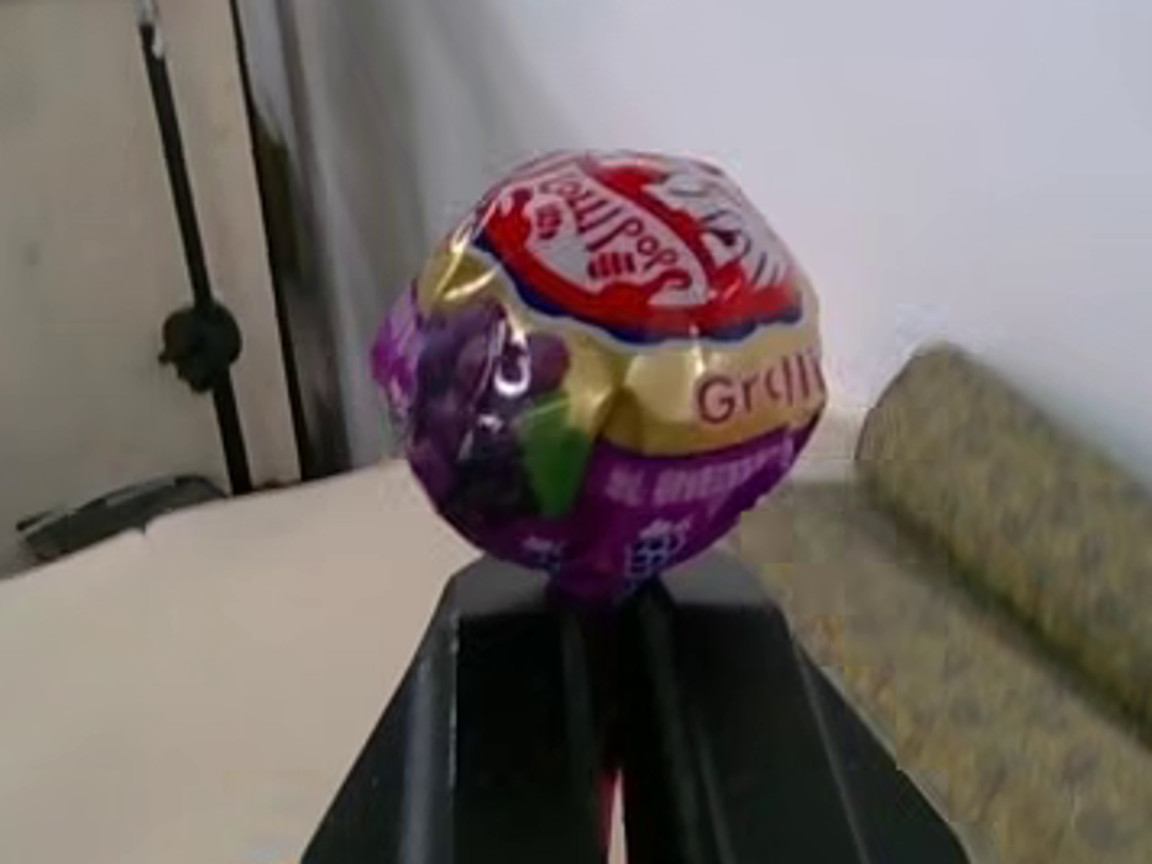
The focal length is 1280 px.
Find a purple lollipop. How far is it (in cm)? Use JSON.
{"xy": [613, 376], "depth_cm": 7.0}
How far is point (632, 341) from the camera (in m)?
0.071
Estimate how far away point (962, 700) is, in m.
0.422
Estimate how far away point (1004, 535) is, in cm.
53.2
